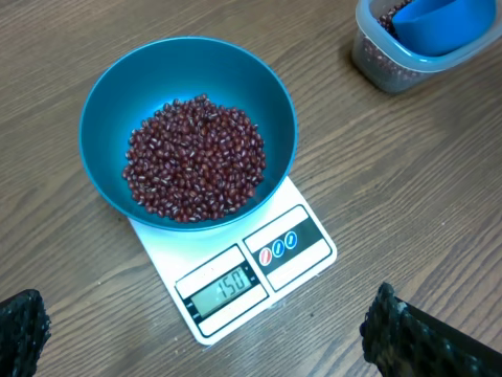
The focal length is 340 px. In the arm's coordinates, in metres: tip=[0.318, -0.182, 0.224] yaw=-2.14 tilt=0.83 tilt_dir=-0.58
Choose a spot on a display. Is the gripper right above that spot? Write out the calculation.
Display: pixel (209, 298)
Spot straight below the gripper: (207, 318)
Error right in the image: about 0.002 m
Error up in the image: about 0.015 m
Image right, in the arm's axes = (cos(yaw), sin(yaw)) = (cos(-2.14), sin(-2.14)) = (-0.539, -0.842)
Image up, in the arm's axes = (-sin(yaw), cos(yaw)) = (0.842, -0.539)
Move = error right * image right + error up * image up = 0.002 * (-0.539, -0.842) + 0.015 * (0.842, -0.539) = (0.012, -0.010) m
Target = tip + move = (0.318, -0.182) + (0.012, -0.010) = (0.330, -0.192) m
Length of the move = sqrt(0.012^2 + (-0.010)^2) = 0.016 m
Lined up (within 0.02 m)? 0.016 < 0.02, so yes
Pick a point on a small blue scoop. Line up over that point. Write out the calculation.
Small blue scoop: pixel (437, 25)
Spot straight below the gripper: (207, 318)
Error right in the image: about 0.225 m
Error up in the image: about 0.271 m
Image right, in the arm's axes = (cos(yaw), sin(yaw)) = (cos(-2.14), sin(-2.14)) = (-0.539, -0.842)
Image up, in the arm's axes = (-sin(yaw), cos(yaw)) = (0.842, -0.539)
Move = error right * image right + error up * image up = 0.225 * (-0.539, -0.842) + 0.271 * (0.842, -0.539) = (0.107, -0.336) m
Target = tip + move = (0.318, -0.182) + (0.107, -0.336) = (0.425, -0.518) m
Length of the move = sqrt(0.107^2 + (-0.336)^2) = 0.353 m
Lined up before the move (within 0.02 m)? 0.353 >= 0.02, so no
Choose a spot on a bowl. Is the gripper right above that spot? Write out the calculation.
Bowl: pixel (182, 67)
Spot straight below the gripper: (207, 318)
Error right in the image: about -0.026 m
Error up in the image: about 0.215 m
Image right, in the arm's axes = (cos(yaw), sin(yaw)) = (cos(-2.14), sin(-2.14)) = (-0.539, -0.842)
Image up, in the arm's axes = (-sin(yaw), cos(yaw)) = (0.842, -0.539)
Move = error right * image right + error up * image up = -0.026 * (-0.539, -0.842) + 0.215 * (0.842, -0.539) = (0.195, -0.094) m
Target = tip + move = (0.318, -0.182) + (0.195, -0.094) = (0.513, -0.276) m
Length of the move = sqrt(0.195^2 + (-0.094)^2) = 0.216 m
Lined up (within 0.02 m)? 0.216 >= 0.02, so no
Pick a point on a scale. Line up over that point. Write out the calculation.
Scale: pixel (230, 267)
Spot straight below the gripper: (207, 318)
Error right in the image: about 0.021 m
Error up in the image: about 0.043 m
Image right, in the arm's axes = (cos(yaw), sin(yaw)) = (cos(-2.14), sin(-2.14)) = (-0.539, -0.842)
Image up, in the arm's axes = (-sin(yaw), cos(yaw)) = (0.842, -0.539)
Move = error right * image right + error up * image up = 0.021 * (-0.539, -0.842) + 0.043 * (0.842, -0.539) = (0.025, -0.041) m
Target = tip + move = (0.318, -0.182) + (0.025, -0.041) = (0.343, -0.223) m
Length of the move = sqrt(0.025^2 + (-0.041)^2) = 0.048 m
Lined up before the move (within 0.02 m)? 0.048 >= 0.02, so no
